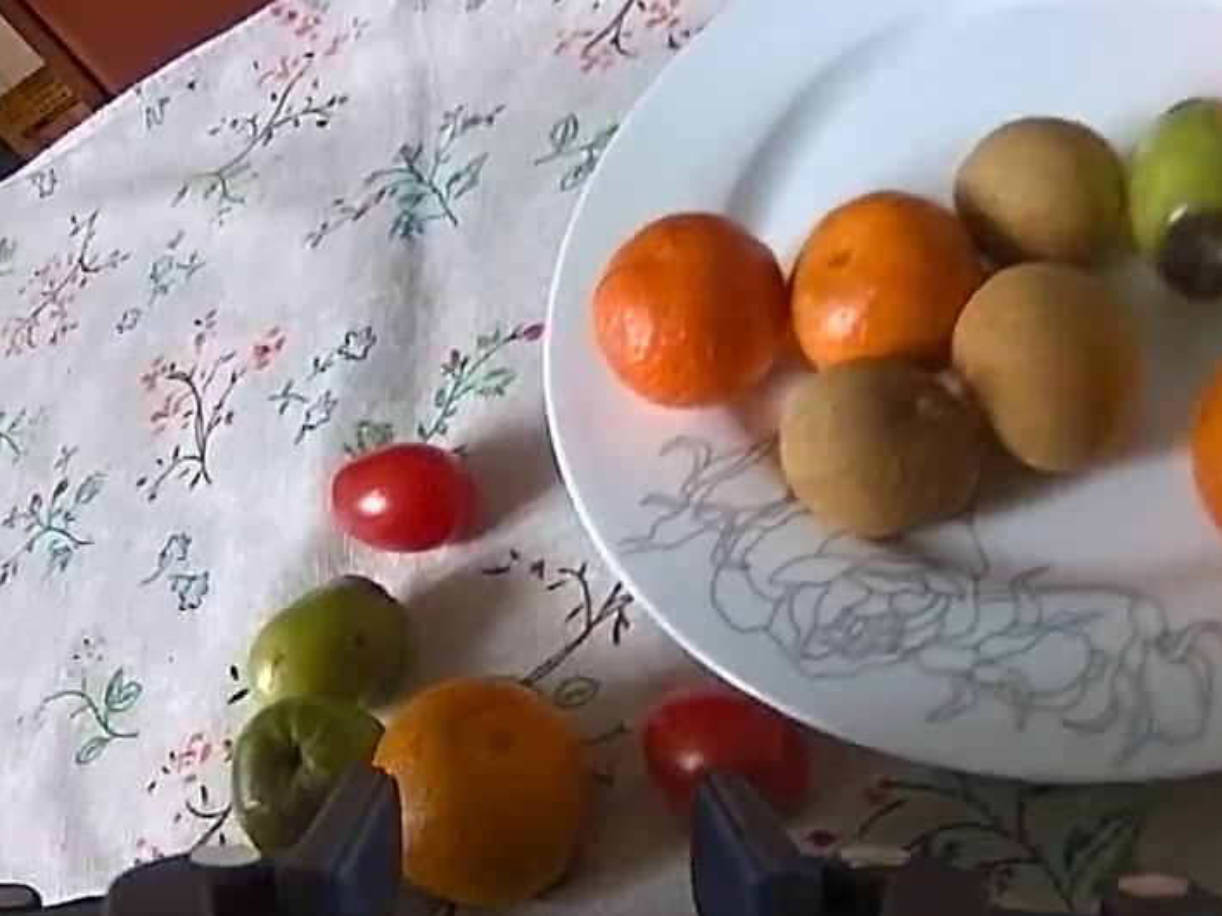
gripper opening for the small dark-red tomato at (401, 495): 20 mm
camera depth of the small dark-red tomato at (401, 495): 239 mm
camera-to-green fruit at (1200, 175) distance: 172 mm
